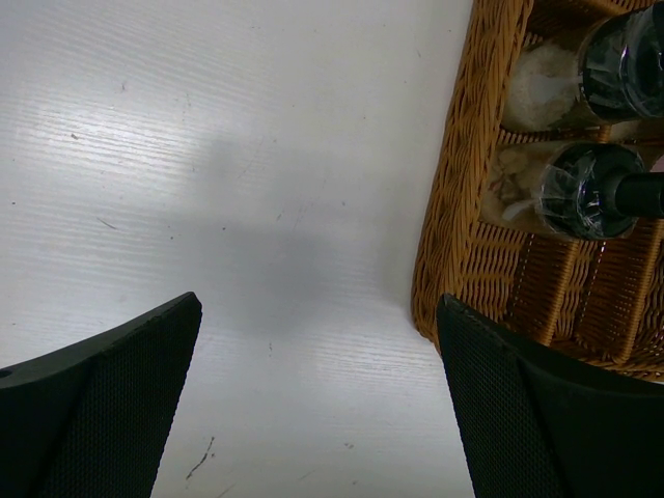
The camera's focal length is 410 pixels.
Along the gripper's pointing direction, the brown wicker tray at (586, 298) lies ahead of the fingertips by 13.0 centimeters.
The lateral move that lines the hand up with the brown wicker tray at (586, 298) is 24.7 centimeters to the right.
